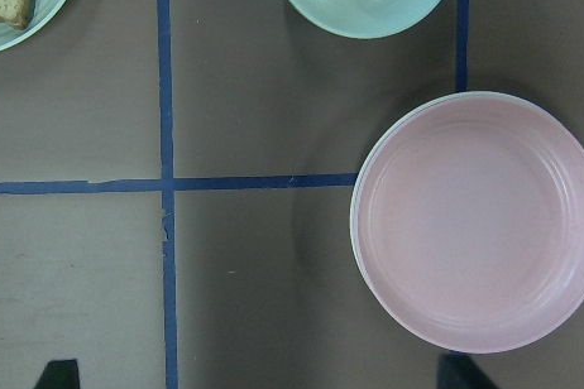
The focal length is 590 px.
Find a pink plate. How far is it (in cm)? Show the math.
Position in the image: (479, 215)
Edges: (388, 131), (571, 314)
Size in the image = sqrt((571 - 388)**2 + (314 - 131)**2) = 259 px
Real size ~ 21.0 cm
Distance from the camera = focal length * real size / size in the image = 590 * 21.0 / 259 = 47.8 cm
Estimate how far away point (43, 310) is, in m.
0.481
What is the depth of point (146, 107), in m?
0.473
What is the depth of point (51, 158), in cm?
47.3
